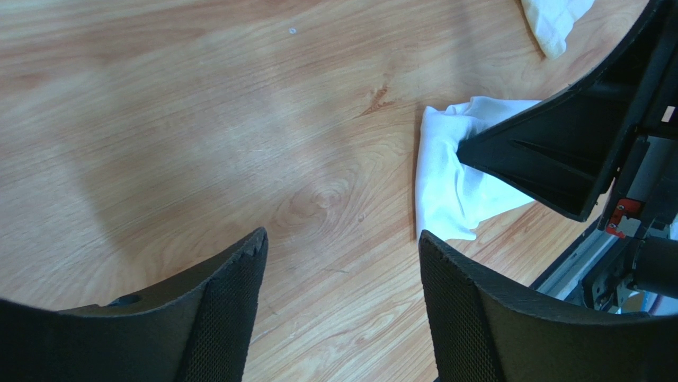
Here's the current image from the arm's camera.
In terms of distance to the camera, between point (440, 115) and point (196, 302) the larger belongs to point (440, 115).
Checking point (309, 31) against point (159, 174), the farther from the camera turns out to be point (309, 31).
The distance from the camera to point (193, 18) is 0.144 m.
